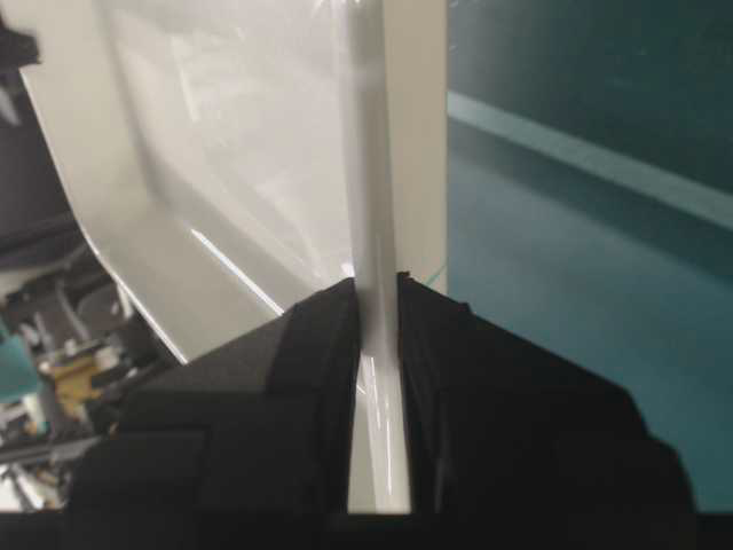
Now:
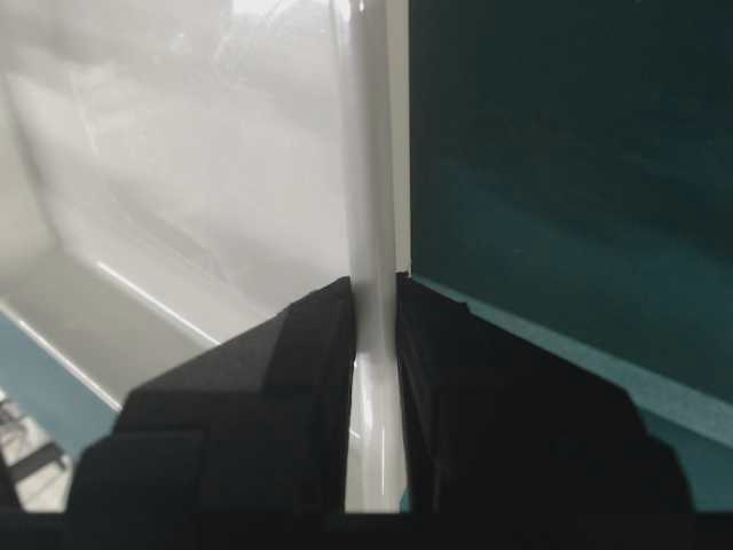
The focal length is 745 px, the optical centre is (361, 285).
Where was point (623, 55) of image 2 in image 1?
out of view
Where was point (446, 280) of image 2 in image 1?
[692, 172]
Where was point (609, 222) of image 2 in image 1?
out of view
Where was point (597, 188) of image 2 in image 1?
out of view
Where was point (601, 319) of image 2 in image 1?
out of view
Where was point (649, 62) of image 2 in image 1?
out of view
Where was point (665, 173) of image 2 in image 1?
out of view
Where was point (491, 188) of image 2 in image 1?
out of view
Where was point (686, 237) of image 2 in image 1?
out of view
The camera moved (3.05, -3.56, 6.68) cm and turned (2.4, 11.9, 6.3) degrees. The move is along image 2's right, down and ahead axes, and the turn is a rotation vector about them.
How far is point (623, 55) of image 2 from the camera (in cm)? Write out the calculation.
Same point in image 1: out of view, so can't triangulate
Estimated depth ~ 15.3 cm
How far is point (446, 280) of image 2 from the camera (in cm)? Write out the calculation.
Same point in image 1: (692, 172)
Lens distortion: small
With the camera's turn undone = (692, 172) rotated by (-2.4, -11.9, -6.3) degrees = (508, 185)
Disparity in y = 185 - 280 = -95 px
Pixels from centre = 185 - 285 = -100 px
Depth = (focal length * move down - pixels from centre * move ahead) / disparity = (745 * (-3.56) - (-100) * 6.68) / (-95) = (-2652.2 - (-668)) / (-95) = -1984.2 / (-95) = 20.9 cm
